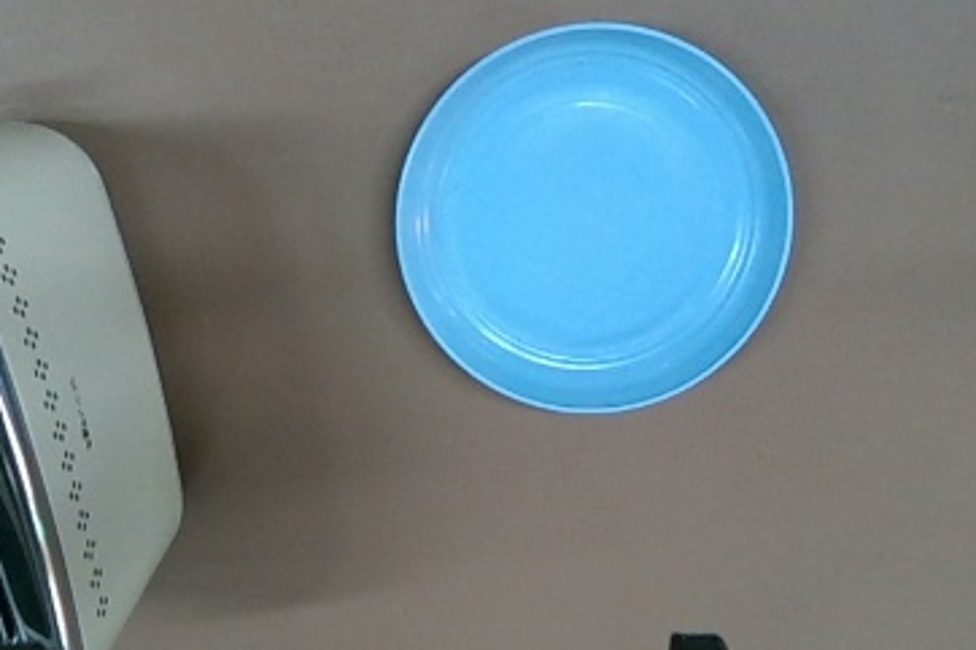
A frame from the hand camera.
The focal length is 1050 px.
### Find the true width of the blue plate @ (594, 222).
About 19.9 cm.

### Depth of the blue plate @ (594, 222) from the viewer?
About 54.3 cm.

